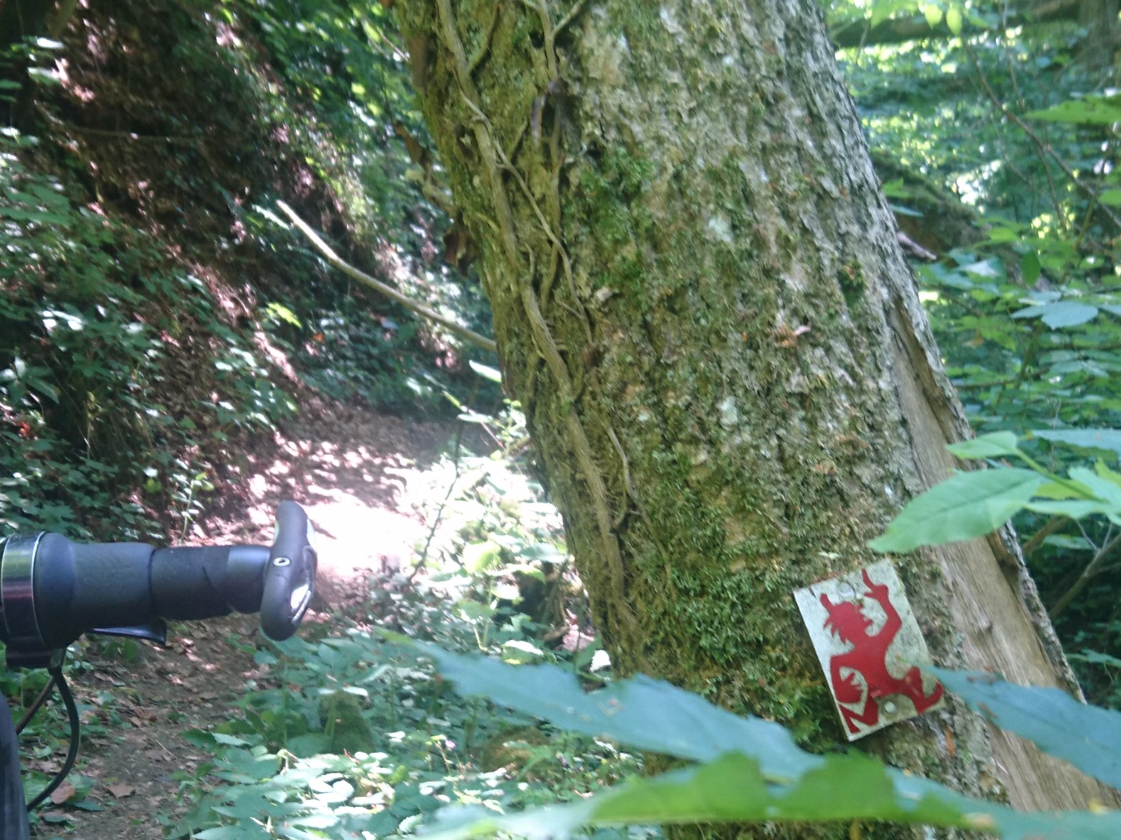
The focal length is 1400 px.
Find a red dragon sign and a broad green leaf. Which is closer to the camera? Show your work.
Red dragon sign: at (869, 647), depth ≈ 75.8 cm
Broad green leaf: at (627, 711), depth ≈ 33.0 cm
Comparison: 33.0 < 75.8
Answer: broad green leaf
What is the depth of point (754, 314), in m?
0.80
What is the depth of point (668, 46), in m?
0.83
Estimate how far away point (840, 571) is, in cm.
77.0
